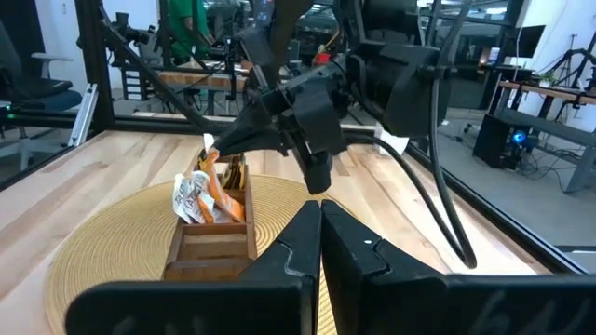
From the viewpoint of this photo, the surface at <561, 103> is 3233 mm away.
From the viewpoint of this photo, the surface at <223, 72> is 1705 mm away.
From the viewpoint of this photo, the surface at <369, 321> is 61 mm away.
